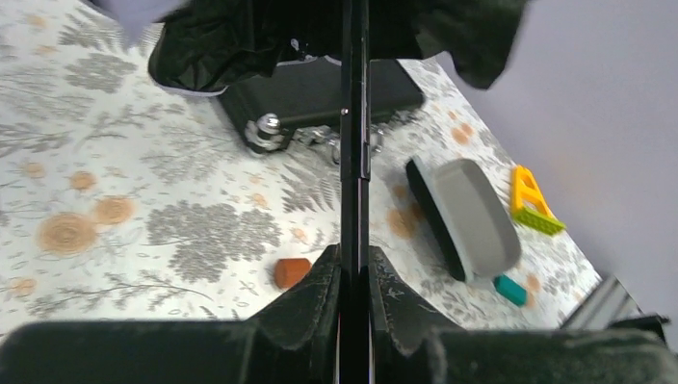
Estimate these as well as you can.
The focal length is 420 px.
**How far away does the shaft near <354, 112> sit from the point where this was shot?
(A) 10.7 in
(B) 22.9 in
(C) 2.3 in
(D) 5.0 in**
(D) 5.0 in

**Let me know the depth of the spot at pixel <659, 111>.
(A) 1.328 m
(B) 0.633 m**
(B) 0.633 m

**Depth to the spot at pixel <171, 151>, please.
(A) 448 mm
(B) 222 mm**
(A) 448 mm

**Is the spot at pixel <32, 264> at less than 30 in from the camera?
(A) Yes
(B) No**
(A) Yes

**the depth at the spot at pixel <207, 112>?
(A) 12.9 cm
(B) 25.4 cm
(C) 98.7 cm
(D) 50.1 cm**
(D) 50.1 cm

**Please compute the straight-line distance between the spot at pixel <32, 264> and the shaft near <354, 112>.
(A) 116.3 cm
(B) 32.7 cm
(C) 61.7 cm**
(B) 32.7 cm

